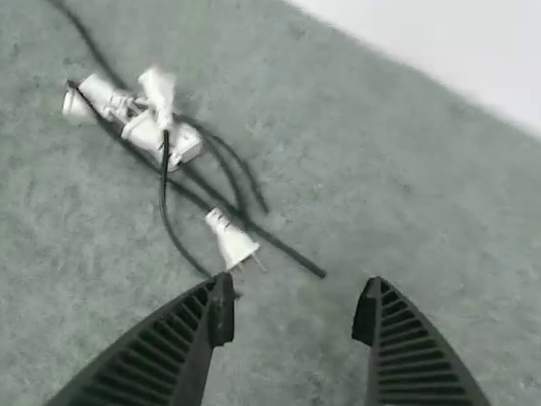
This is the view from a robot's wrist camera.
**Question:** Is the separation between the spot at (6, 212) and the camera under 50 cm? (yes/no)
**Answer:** Yes

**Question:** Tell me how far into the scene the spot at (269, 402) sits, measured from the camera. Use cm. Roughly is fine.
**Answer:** 27 cm

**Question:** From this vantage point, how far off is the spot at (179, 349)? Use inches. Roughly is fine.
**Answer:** 4 in

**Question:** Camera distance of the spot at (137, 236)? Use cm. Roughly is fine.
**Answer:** 28 cm

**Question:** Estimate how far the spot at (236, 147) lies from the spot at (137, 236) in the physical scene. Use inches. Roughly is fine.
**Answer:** 4 in

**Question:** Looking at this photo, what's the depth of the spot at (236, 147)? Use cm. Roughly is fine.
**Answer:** 34 cm

